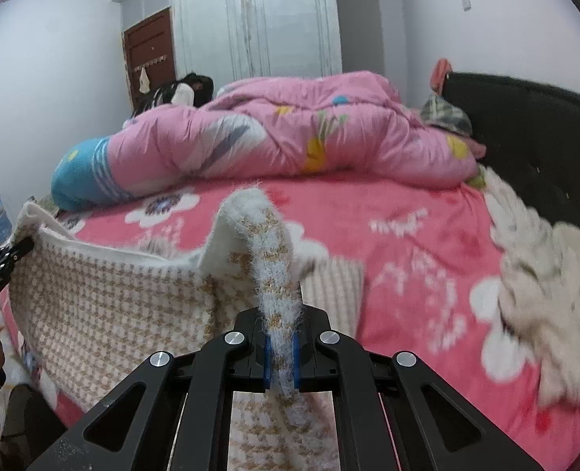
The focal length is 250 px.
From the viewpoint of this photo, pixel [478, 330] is 0.25 meters away.
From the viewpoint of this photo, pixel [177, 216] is 0.60 meters away.
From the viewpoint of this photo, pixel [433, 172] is 0.59 meters away.
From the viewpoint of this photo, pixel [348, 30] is 1.88 meters away.
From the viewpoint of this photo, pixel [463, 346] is 0.24 meters away.
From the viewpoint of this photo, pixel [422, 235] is 0.45 meters away.
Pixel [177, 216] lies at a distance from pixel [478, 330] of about 0.69 meters.
